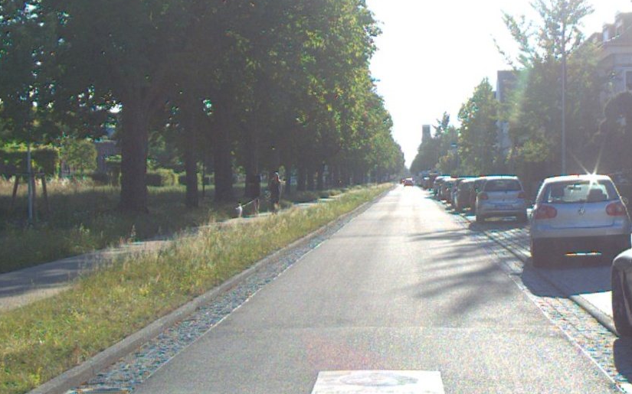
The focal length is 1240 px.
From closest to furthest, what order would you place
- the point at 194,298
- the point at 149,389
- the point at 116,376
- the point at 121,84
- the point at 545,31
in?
the point at 149,389 → the point at 116,376 → the point at 194,298 → the point at 121,84 → the point at 545,31

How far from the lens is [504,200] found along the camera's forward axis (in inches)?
1602

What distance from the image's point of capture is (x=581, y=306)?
15.1 m

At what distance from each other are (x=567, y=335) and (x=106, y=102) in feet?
111

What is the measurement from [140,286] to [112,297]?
2.70 ft

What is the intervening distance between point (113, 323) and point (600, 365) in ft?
17.3

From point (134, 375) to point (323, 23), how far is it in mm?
26205

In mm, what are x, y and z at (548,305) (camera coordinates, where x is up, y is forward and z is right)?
(-1279, 15010, 2847)

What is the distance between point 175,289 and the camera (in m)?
16.8

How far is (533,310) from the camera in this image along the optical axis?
14.6 meters

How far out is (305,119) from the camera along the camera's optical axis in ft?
258

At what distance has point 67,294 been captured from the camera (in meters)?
15.7

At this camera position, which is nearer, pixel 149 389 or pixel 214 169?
pixel 149 389

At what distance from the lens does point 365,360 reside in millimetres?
10596

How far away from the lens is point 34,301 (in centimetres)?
1477

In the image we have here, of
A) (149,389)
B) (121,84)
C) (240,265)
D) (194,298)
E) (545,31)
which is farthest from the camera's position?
(545,31)

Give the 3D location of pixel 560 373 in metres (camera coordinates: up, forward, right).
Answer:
(-1.37, 9.94, 1.98)

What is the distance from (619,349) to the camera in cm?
1132

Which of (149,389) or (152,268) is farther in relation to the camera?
(152,268)

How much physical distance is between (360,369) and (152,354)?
244 cm

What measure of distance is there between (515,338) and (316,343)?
1.97 metres

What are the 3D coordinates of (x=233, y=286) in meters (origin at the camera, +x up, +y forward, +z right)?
(-1.26, 18.49, -1.22)

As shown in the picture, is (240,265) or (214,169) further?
(214,169)
